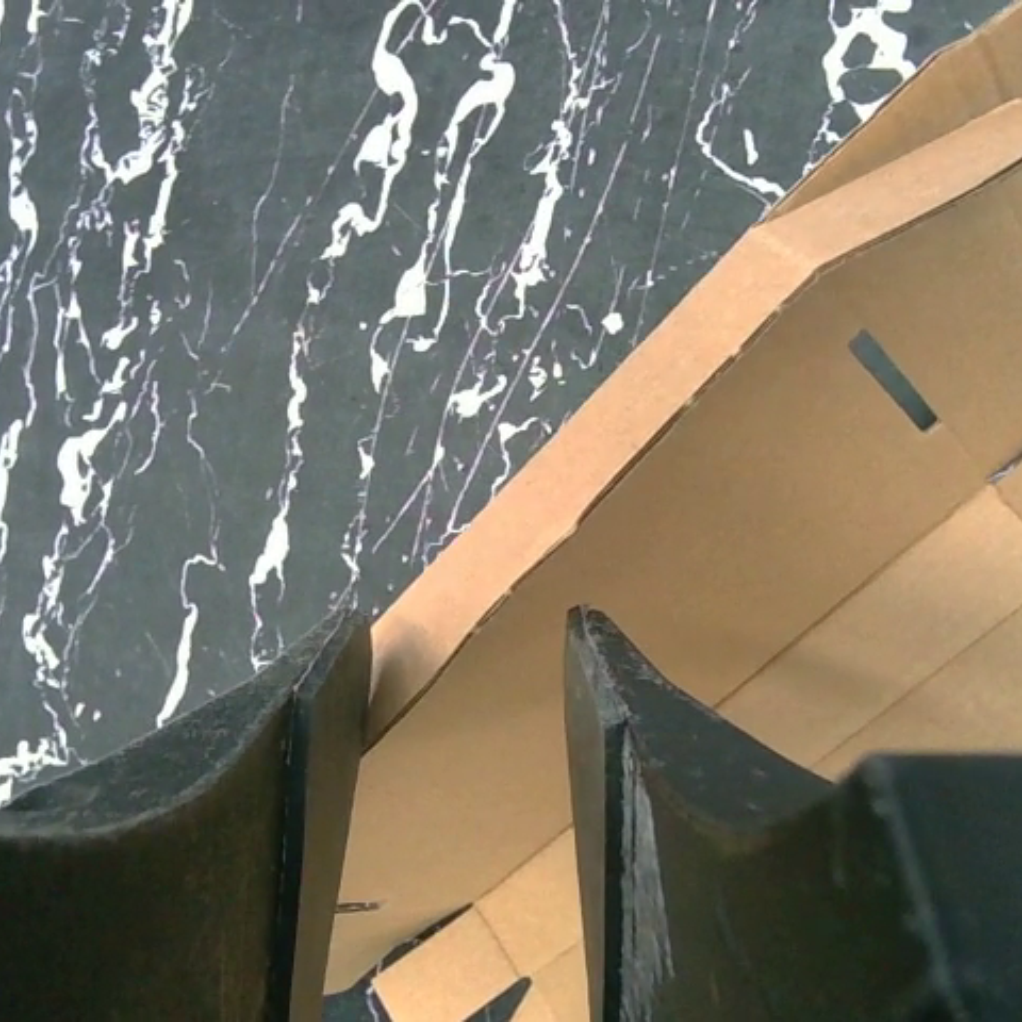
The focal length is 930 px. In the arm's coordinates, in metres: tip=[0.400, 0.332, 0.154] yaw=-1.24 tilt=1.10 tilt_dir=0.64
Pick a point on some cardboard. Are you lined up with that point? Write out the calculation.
Cardboard: pixel (818, 526)
Spot straight below the gripper: (462, 629)
Error right in the image ≈ 0.039 m
Error up in the image ≈ 0.022 m
Image right, in the arm's axes = (cos(yaw), sin(yaw)) = (cos(-1.24), sin(-1.24)) = (0.325, -0.946)
Image up, in the arm's axes = (-sin(yaw), cos(yaw)) = (0.946, 0.325)
Move = error right × image right + error up × image up = 0.039 × (0.325, -0.946) + 0.022 × (0.946, 0.325) = (0.033, -0.030) m
Goal = tip + move = (0.400, 0.332) + (0.033, -0.030) = (0.433, 0.302) m
Length of the move = √(0.033² + (-0.030)²) = 0.045 m
Lined up (within 0.02 m)? 0.045 ≥ 0.02, so no
